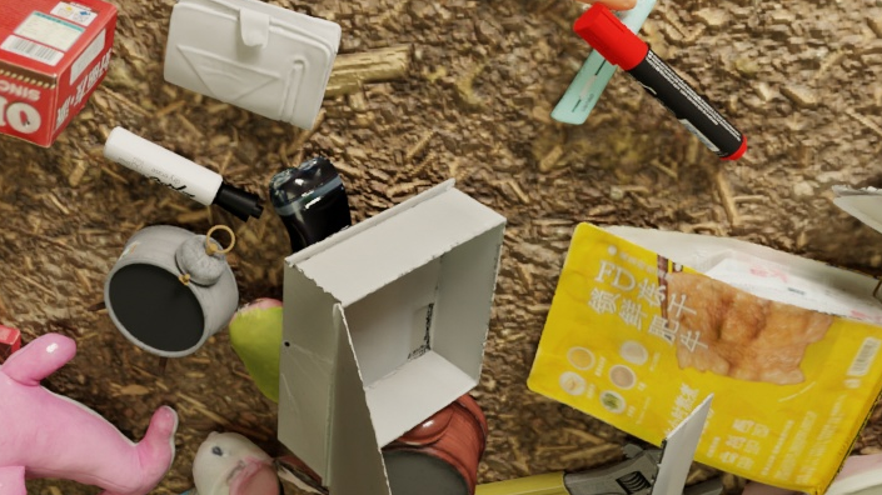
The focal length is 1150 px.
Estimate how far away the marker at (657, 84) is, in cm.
73.3
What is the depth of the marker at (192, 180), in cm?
85.7
